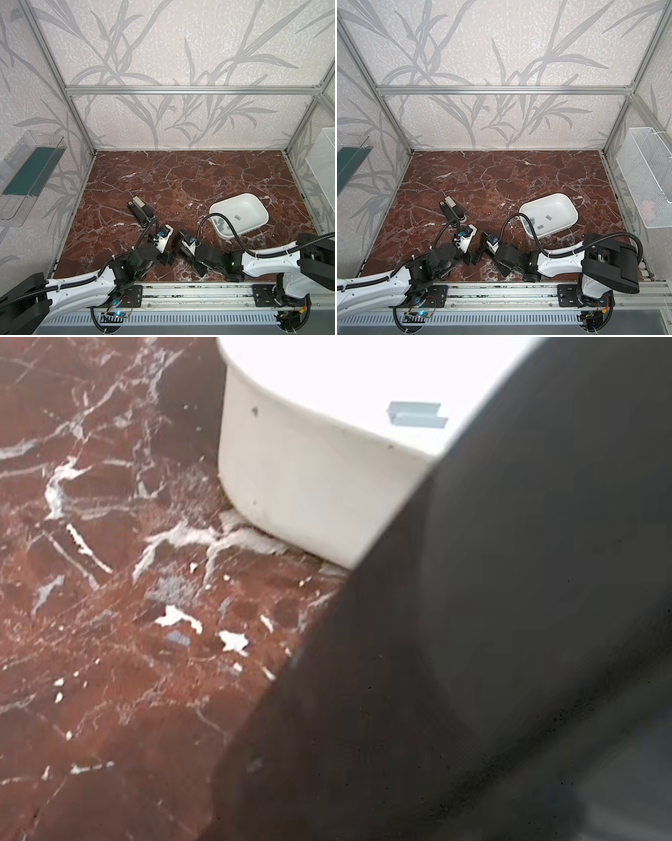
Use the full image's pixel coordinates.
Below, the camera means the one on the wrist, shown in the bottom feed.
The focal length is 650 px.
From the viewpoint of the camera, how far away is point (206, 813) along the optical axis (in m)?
0.189

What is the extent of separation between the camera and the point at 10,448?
0.279 meters

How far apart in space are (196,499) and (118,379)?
0.323ft

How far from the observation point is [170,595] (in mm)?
246

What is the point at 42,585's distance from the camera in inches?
9.04

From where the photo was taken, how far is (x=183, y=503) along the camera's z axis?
28.4 centimetres

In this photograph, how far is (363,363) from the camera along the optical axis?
39.8 centimetres

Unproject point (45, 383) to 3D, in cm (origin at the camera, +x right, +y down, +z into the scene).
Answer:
(-14.8, -10.2, 32.1)

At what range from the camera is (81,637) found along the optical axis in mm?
218

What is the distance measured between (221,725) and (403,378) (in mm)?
243

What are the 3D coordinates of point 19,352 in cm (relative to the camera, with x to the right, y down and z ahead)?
(-16.9, -12.3, 33.4)

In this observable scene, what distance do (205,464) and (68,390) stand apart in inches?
3.41

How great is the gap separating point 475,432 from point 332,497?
198mm

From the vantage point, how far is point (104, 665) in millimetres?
214

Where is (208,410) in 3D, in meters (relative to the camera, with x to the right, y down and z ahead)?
(-0.066, -0.085, 0.339)

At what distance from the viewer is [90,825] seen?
0.173 m

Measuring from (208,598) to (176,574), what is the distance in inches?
0.65
